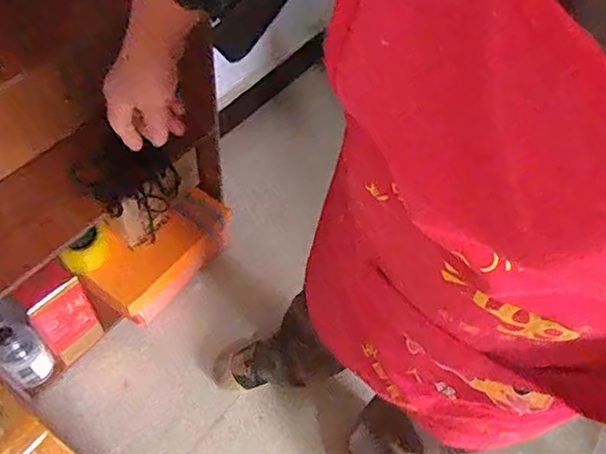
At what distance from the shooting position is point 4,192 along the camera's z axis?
0.93 meters

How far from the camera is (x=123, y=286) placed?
3.679ft

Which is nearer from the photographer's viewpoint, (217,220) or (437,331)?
(437,331)

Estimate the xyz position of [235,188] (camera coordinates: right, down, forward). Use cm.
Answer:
(-17.5, -9.9, 148.3)

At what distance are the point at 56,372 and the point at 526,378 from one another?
0.95m

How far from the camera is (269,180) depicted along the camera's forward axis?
1520 millimetres

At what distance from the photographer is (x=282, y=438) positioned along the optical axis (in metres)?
1.08

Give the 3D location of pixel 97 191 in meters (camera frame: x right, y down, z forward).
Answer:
(-0.362, -0.061, 1.008)

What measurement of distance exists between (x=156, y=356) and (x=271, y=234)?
43.5 centimetres

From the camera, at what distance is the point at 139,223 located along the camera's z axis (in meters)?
1.14

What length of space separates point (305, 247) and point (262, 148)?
0.31 metres

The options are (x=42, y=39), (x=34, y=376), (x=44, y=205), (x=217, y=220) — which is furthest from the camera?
(x=217, y=220)

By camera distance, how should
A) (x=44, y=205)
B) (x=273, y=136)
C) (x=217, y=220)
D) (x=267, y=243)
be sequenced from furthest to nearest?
1. (x=273, y=136)
2. (x=267, y=243)
3. (x=217, y=220)
4. (x=44, y=205)

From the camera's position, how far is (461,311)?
14.60 inches

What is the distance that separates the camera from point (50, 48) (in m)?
0.79

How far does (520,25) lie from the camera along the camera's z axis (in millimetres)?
151

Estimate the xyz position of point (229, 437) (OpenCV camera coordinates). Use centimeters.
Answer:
(-13.9, 40.4, 105.8)

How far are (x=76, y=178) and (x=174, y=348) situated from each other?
0.40m

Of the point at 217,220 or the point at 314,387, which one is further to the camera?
the point at 217,220

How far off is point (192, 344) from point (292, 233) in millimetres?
407

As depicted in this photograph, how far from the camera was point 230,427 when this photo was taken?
41.91 inches

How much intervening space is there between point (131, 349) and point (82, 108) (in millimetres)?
484
